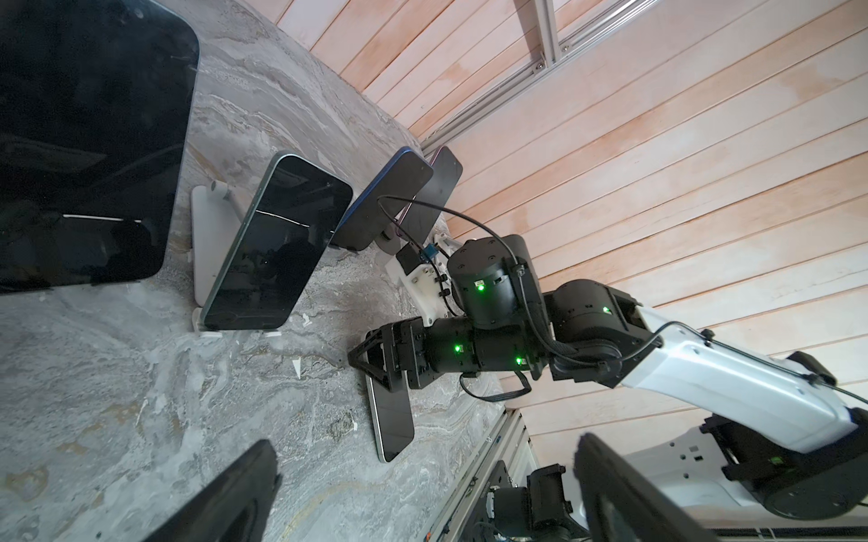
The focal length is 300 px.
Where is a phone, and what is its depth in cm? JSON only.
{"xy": [303, 198], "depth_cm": 23.0}
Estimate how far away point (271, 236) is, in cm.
23.0
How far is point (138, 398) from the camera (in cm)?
20.1
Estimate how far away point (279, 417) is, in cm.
27.4
